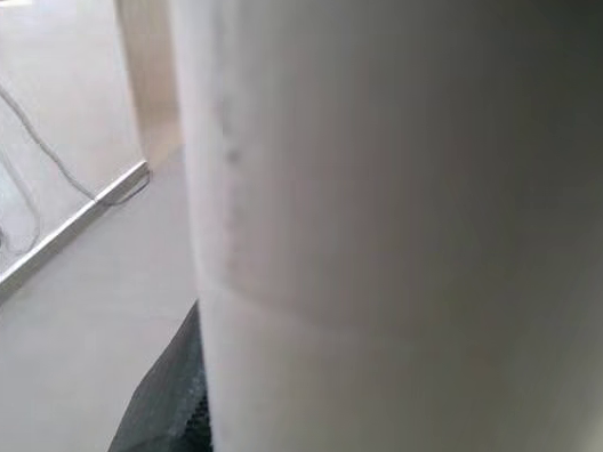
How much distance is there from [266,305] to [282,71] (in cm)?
3.5

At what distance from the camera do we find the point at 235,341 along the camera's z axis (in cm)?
7.2

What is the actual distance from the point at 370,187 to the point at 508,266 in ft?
0.070

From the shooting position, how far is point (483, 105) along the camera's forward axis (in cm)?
6.1

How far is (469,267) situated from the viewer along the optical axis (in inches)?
2.45

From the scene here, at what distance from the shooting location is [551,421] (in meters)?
0.065

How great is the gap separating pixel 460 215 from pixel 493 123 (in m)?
0.013

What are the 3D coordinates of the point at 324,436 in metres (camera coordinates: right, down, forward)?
(0.003, 0.030, 0.065)

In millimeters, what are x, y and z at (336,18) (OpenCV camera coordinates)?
(5, -29, 65)

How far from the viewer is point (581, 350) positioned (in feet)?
0.216

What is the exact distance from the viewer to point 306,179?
66 mm

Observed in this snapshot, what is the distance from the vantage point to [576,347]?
0.215 feet

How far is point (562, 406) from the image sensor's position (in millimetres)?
66

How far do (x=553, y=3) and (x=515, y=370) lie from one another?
0.049 meters

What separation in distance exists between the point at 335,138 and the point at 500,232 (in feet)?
0.084

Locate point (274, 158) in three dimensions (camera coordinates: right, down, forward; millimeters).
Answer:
(-4, -10, 70)

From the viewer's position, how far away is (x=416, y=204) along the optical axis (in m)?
0.062
